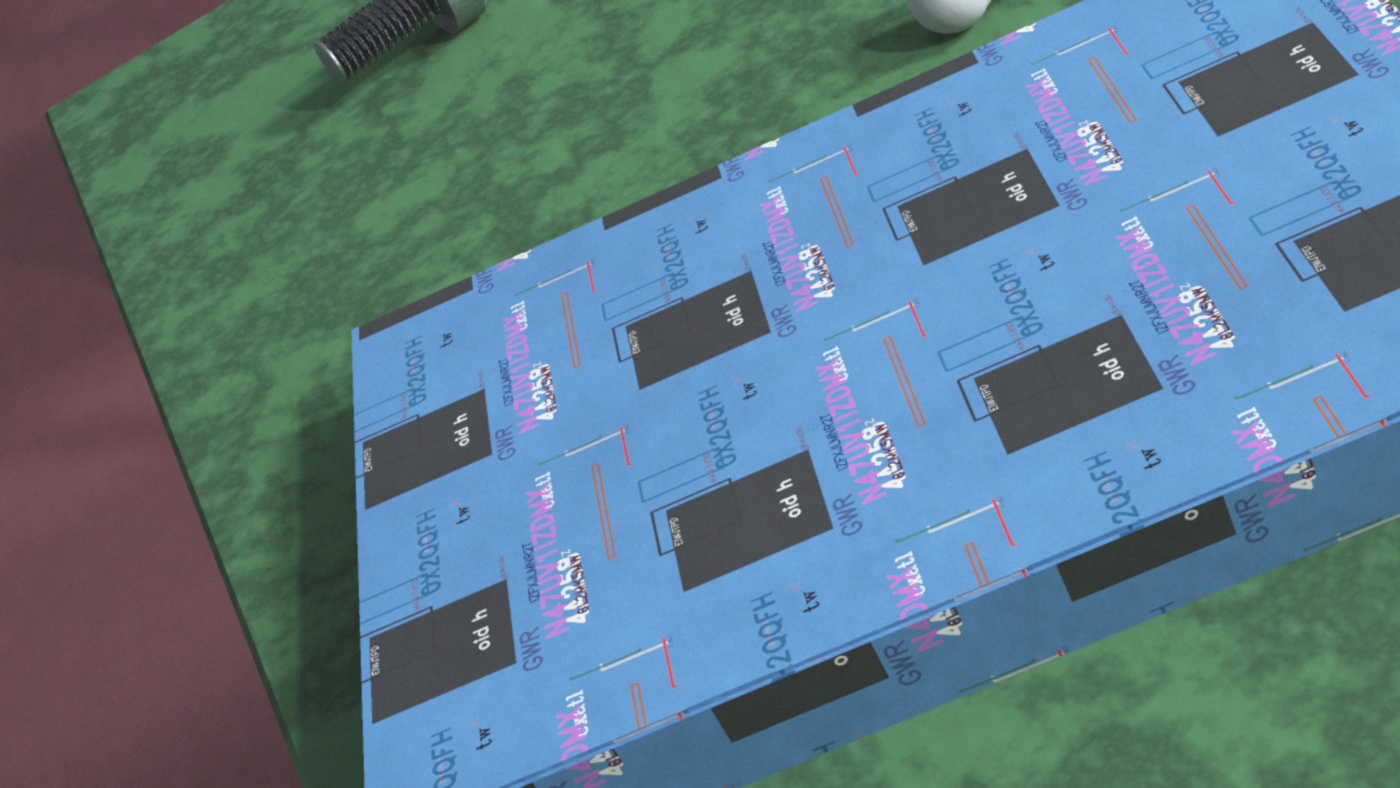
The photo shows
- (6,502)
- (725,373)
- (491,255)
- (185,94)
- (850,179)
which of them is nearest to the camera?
(725,373)

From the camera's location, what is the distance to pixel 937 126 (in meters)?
0.46

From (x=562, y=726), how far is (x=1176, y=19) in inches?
8.26

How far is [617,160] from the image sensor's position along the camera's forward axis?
553 mm

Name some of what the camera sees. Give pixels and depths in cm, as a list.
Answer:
- bolt (387, 30): 63.2 cm

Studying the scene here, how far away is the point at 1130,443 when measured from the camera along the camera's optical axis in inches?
14.39

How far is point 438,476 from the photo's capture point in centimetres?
44.1

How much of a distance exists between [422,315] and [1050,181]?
0.15 metres

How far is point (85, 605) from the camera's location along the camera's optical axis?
1.65 metres

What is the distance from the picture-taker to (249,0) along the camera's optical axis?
736 mm

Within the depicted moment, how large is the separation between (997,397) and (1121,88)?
0.09 m

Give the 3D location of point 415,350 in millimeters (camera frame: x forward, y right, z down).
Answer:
(481, -66, -10)

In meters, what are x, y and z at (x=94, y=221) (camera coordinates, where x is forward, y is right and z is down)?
(0.654, -0.190, -0.054)

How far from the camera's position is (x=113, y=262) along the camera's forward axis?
62.7 cm

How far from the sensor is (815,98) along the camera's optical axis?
1.758 feet

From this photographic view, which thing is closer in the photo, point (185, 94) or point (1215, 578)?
point (1215, 578)

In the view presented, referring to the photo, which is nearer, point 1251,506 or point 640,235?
point 1251,506

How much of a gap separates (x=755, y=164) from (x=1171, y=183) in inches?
4.16
